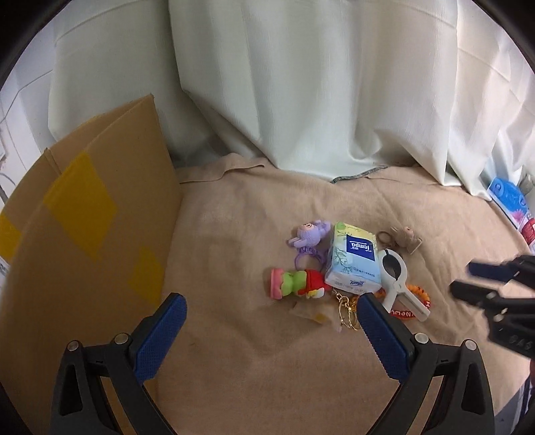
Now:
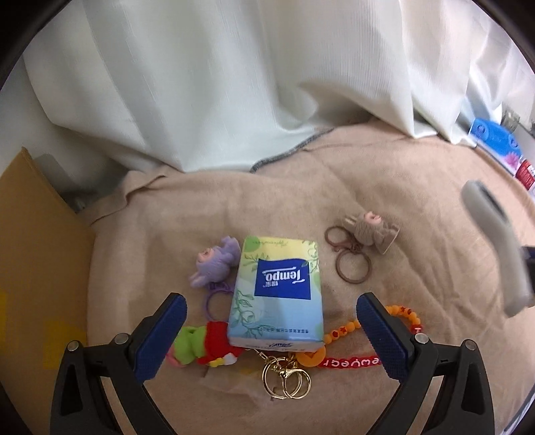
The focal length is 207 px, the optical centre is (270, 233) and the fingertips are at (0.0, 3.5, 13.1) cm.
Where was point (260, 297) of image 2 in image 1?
[350, 253]
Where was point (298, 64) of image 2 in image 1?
[378, 116]
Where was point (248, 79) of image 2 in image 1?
[338, 110]
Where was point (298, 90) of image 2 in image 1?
[372, 133]
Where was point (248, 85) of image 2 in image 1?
[337, 115]
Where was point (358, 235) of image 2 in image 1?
[397, 239]
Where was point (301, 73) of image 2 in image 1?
[378, 123]
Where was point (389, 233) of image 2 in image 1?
[417, 240]
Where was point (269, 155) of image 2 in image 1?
[345, 174]
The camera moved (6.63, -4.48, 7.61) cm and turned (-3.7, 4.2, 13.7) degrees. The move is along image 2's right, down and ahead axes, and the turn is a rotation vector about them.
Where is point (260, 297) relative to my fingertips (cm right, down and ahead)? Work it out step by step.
In image 1: (350, 253)
Lens distortion: small
Corrected for the turn = (350, 253) rotated by (3.7, -4.2, -13.7) degrees = (334, 222)
Shift in y = 222 - 297 = -75 px
Pixels from centre = 222 - 233 = -11 px
Depth = (focal length × move down - pixels from centre × move ahead) / shift = (207 × (-4.48) - (-11) × 7.61) / (-75) = (-927.36 - (-83.71)) / (-75) = -843.65 / (-75) = 11.2 cm
Right of the camera = (x - centre x) × depth / focal length = (260 - 270) × 11.2 / 207 = -0.5 cm
Down from the camera = (y - centre y) × depth / focal length = (297 - 233) × 11.2 / 207 = 3.5 cm
From the fingertips = (right, down, depth) - fingertips = (-0.5, 3.5, 11.2) - (0.0, 3.5, 13.1) = (-0.5, 0.0, -1.9) cm
Between the fingers? yes
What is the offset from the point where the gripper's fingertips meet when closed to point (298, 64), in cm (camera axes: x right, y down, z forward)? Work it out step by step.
In image 1: (378, 116)
Lens distortion: too large to triangulate
Depth ≈ 15.6 cm
Right of the camera ≈ 2.8 cm
Down from the camera ≈ -17.1 cm
From the fingertips = (right, down, depth) - fingertips = (2.8, -17.1, 15.6) - (0.0, 3.5, 13.1) = (2.8, -20.6, 2.5) cm
Between the fingers? no
